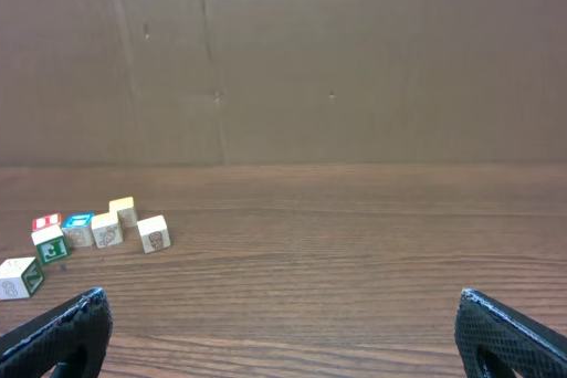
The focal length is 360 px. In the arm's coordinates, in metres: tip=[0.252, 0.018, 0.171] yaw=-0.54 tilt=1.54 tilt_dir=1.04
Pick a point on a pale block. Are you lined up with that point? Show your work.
Pale block: at (105, 222)
Spot straight below the gripper: below the image
Gap right in the image ≈ -0.224 m
Gap up in the image ≈ 0.292 m
Image right, in the arm's axes = (cos(yaw), sin(yaw)) = (cos(-0.54), sin(-0.54)) = (0.858, -0.514)
Image up, in the arm's axes = (-sin(yaw), cos(yaw)) = (0.514, 0.858)
Move = gap right × image right + gap up × image up = -0.224 × (0.858, -0.514) + 0.292 × (0.514, 0.858) = (-0.042, 0.366) m
New position = tip + move = (0.252, 0.018) + (-0.042, 0.366) = (0.210, 0.384) m
Distance to move = √((-0.042)² + 0.366²) = 0.368 m
Lined up (within 0.02 m)? 0.368 ≥ 0.02, so no
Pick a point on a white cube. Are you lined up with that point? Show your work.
White cube: at (153, 227)
Spot straight below the gripper: below the image
Gap right in the image ≈ -0.161 m
Gap up in the image ≈ 0.281 m
Image right, in the arm's axes = (cos(yaw), sin(yaw)) = (cos(-0.54), sin(-0.54)) = (0.858, -0.514)
Image up, in the arm's axes = (-sin(yaw), cos(yaw)) = (0.514, 0.858)
Move = gap right × image right + gap up × image up = -0.161 × (0.858, -0.514) + 0.281 × (0.514, 0.858) = (0.006, 0.324) m
New position = tip + move = (0.252, 0.018) + (0.006, 0.324) = (0.258, 0.342) m
Distance to move = √(0.006² + 0.324²) = 0.324 m
Lined up (within 0.02 m)? 0.324 ≥ 0.02, so no
